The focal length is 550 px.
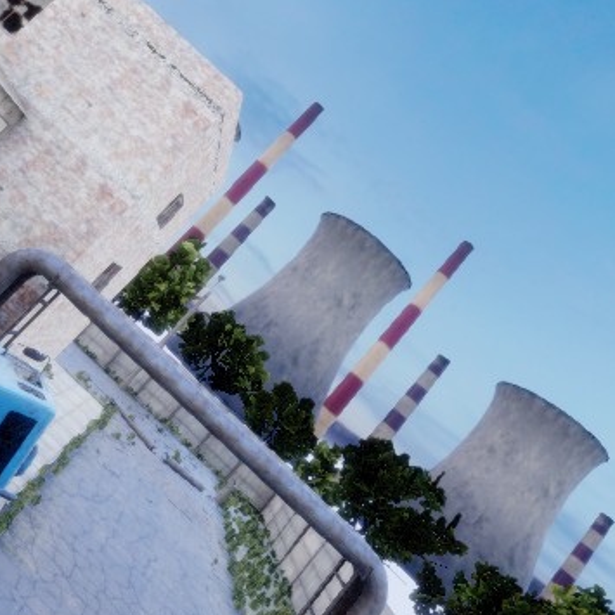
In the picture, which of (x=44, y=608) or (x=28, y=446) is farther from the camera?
(x=44, y=608)

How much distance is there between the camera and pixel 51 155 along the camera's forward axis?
14.8m

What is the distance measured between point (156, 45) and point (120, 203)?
497cm

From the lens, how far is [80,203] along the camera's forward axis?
15.0 meters

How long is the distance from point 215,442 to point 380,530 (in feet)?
43.9

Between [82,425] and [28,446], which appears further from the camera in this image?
[82,425]

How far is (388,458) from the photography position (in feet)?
111

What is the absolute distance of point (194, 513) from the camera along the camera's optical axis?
89.3ft

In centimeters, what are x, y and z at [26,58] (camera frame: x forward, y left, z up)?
(1474, 825, 732)

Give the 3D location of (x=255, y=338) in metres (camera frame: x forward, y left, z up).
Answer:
(49.95, 4.94, -2.53)

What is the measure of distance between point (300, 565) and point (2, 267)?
23.5 meters

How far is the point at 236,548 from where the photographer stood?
88.5 ft

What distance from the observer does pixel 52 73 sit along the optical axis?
14889 millimetres

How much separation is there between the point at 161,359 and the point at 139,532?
9325 millimetres

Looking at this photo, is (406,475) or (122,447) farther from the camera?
(406,475)

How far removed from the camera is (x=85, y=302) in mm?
12887

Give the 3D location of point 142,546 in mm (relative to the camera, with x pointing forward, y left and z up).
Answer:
(18887, 5588, -7813)

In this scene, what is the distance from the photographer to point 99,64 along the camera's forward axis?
1517 cm

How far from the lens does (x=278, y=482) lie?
13725 mm

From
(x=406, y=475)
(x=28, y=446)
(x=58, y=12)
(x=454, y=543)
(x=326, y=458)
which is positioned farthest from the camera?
(x=326, y=458)

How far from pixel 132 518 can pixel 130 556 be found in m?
2.77

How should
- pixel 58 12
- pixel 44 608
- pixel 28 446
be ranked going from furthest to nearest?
pixel 58 12 → pixel 44 608 → pixel 28 446

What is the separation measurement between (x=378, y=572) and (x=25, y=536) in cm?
852
